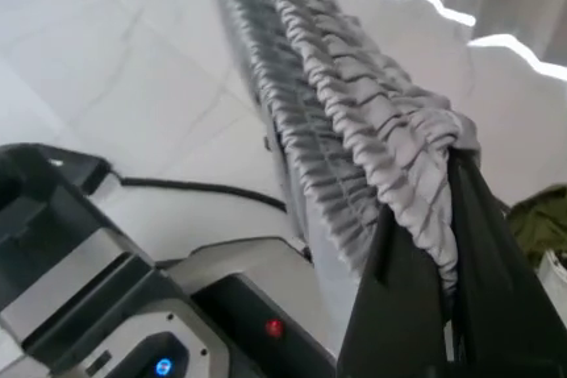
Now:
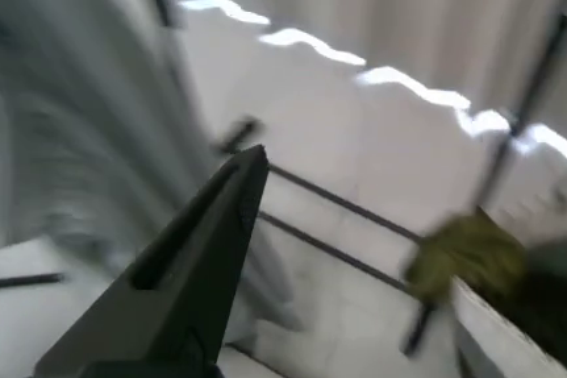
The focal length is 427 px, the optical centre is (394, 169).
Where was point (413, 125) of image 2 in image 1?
[520, 94]
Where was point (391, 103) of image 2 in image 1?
[501, 68]
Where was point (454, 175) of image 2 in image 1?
[555, 151]
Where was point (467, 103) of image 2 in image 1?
out of view
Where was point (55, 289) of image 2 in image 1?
[184, 193]
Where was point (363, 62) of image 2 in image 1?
[474, 23]
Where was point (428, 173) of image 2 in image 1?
[527, 144]
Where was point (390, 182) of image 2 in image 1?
[487, 148]
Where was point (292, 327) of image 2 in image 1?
hidden
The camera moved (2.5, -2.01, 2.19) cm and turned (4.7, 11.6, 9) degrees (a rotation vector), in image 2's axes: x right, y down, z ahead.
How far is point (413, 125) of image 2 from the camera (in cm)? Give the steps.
Match in image 1: (520, 94)
Lens distortion: small
Corrected for the turn = (520, 94) rotated by (-4.7, -11.6, -9) degrees = (420, 120)
Parallax in x = 420 − 413 = 7 px, too small to triangulate
Depth ≈ 143.1 cm
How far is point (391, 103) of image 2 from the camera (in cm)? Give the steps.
Match in image 1: (501, 68)
Lens distortion: small
Corrected for the turn = (501, 68) rotated by (-4.7, -11.6, -9) degrees = (398, 98)
Parallax in x = 398 − 391 = 7 px, too small to triangulate
Depth ≈ 148.3 cm
